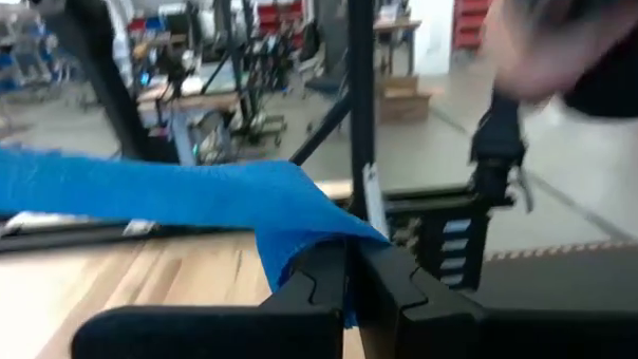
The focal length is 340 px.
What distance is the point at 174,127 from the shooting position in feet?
6.930

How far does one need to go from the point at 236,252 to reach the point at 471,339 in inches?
22.71

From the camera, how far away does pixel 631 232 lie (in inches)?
70.18

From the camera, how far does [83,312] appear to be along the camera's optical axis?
1.576 feet

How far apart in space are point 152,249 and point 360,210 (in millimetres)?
382

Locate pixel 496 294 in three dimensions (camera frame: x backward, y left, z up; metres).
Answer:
(-1.442, -0.753, -0.486)

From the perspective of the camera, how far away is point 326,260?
0.253ft

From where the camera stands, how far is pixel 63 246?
63.3cm

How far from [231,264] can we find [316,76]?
10.522 feet

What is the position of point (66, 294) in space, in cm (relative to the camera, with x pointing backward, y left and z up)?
(-51.9, 39.1, -17.7)

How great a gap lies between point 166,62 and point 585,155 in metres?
3.148

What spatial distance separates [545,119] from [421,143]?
1471 mm

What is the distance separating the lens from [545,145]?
296.2 cm

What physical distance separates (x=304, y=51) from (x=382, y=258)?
3.753m

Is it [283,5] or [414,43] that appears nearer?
[283,5]

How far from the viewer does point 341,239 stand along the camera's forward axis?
0.092 m

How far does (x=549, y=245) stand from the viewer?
5.718 feet

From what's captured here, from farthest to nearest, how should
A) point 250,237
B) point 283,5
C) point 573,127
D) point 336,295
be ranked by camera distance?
point 283,5 → point 573,127 → point 250,237 → point 336,295

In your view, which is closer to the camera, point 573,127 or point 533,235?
point 533,235

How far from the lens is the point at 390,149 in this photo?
3172 millimetres

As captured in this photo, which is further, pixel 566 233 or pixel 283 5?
pixel 283 5

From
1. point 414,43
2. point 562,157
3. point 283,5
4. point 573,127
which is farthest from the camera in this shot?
point 414,43

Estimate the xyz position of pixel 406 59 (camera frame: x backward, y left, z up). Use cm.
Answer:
(-463.2, -117.5, 161.9)
